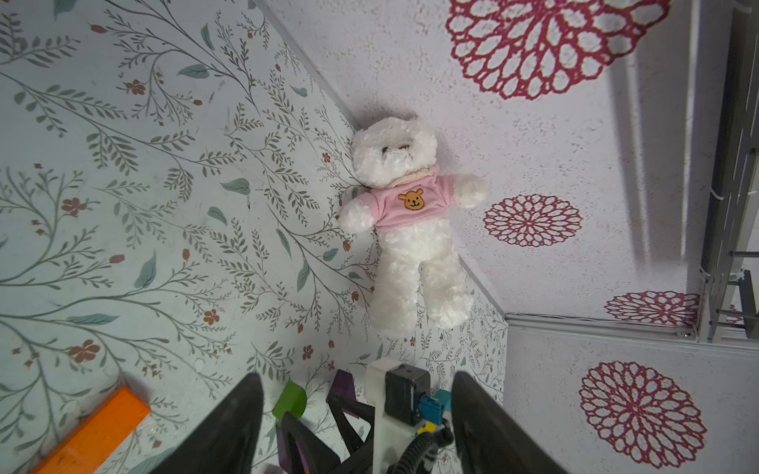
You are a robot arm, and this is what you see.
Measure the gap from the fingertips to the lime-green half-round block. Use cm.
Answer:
2.6
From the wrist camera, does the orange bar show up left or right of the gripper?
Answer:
left
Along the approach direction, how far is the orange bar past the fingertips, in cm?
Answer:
4.5
